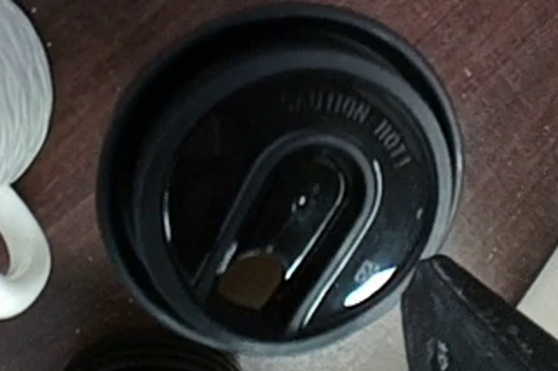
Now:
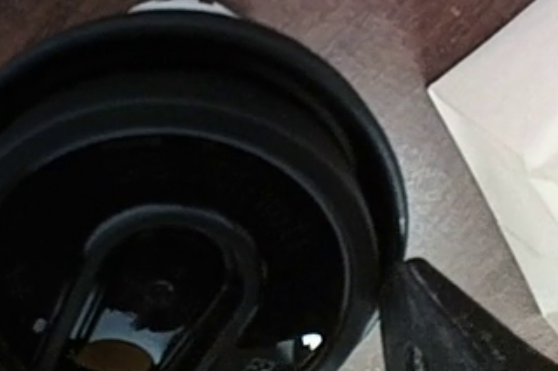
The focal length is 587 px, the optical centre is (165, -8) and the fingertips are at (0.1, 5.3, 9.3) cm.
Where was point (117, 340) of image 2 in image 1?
[256, 258]
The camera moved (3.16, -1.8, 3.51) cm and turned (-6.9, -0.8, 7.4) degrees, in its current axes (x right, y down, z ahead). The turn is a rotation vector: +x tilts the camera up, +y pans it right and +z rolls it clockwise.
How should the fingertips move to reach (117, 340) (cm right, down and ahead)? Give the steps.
Match in image 1: (256, 258)
Lens distortion: too large to triangulate
Estimated depth ≈ 9.1 cm
Right of the camera ≈ -0.8 cm
Down from the camera ≈ 6.2 cm
Offset = (right, down, depth) − fingertips = (-0.8, 6.2, 9.1) − (0.1, 5.3, 9.3) = (-0.9, 0.9, -0.2) cm
Between the fingers? yes
